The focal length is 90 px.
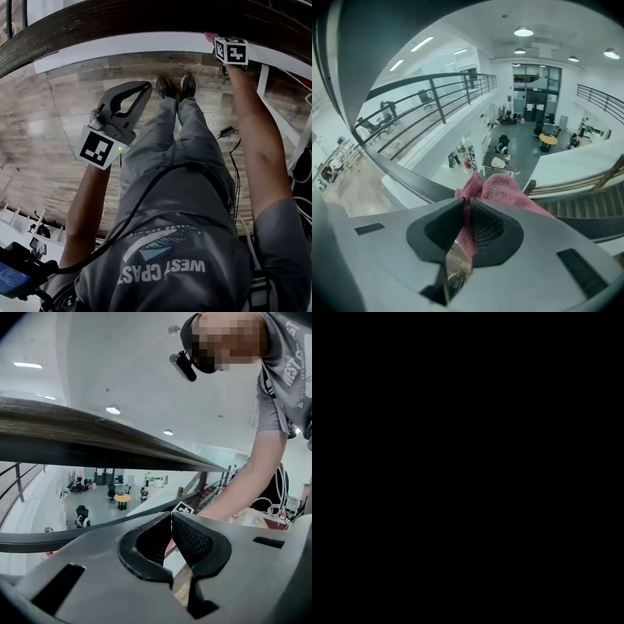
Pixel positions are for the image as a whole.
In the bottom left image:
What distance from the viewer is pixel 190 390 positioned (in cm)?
275.1

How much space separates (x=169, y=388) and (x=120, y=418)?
4380mm

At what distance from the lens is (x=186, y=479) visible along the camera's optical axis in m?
3.98

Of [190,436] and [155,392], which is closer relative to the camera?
[155,392]

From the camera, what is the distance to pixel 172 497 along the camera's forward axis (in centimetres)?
337.7

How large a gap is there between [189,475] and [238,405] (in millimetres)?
3751

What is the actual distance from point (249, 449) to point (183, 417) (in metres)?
4.11

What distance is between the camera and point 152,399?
405.1 centimetres

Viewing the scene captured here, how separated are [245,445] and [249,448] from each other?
0.920 feet

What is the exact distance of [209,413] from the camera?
12.443 ft

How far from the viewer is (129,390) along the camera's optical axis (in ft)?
11.72

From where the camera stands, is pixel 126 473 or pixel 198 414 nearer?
pixel 198 414

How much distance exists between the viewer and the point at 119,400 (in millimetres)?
4476

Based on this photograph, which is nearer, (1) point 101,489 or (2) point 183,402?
(2) point 183,402

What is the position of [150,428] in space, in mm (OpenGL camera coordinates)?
(-517, 3470, -7842)

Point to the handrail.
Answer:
[94, 440]

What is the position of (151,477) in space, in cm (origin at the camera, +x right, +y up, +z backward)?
(-53.7, -101.6, -1064.4)

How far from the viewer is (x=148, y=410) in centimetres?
515.7
